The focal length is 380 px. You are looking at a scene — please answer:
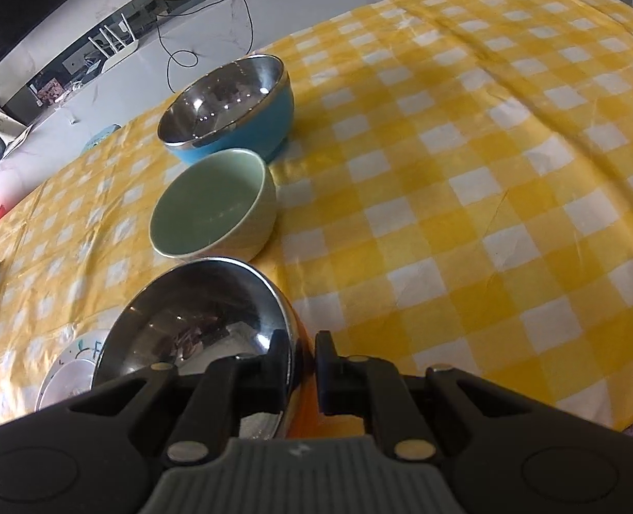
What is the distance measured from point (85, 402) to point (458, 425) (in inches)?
2.97

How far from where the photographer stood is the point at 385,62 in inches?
14.57

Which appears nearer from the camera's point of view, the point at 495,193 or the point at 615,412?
the point at 615,412

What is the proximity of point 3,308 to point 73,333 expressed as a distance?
21.7 cm

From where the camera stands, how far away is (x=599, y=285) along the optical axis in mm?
176

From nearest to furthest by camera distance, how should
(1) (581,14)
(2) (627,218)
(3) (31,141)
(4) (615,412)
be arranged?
(4) (615,412) → (2) (627,218) → (1) (581,14) → (3) (31,141)

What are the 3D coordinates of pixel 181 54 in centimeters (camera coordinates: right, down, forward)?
(-53.0, -80.1, 131.4)

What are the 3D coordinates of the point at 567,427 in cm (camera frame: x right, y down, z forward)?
(4.8, 3.2, 5.7)

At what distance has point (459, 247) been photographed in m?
0.23

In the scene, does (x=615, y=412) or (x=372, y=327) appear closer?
(x=615, y=412)

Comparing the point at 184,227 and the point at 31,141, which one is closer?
the point at 184,227

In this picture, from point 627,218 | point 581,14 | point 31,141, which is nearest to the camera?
point 627,218

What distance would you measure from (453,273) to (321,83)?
26.7 cm

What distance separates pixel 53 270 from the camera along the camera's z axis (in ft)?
1.27

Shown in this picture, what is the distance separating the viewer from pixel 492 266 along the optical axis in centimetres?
21.1

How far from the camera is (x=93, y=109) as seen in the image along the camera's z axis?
137.9 centimetres

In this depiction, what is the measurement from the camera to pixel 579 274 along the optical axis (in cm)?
18.5

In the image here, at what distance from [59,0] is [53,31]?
20.8 cm

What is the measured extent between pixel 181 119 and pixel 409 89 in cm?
21.4

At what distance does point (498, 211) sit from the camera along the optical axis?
0.23m

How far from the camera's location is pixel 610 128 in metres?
0.23

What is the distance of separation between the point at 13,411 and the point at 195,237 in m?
0.28

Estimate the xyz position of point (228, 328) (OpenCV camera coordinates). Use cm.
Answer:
(-4.1, 3.4, 17.6)
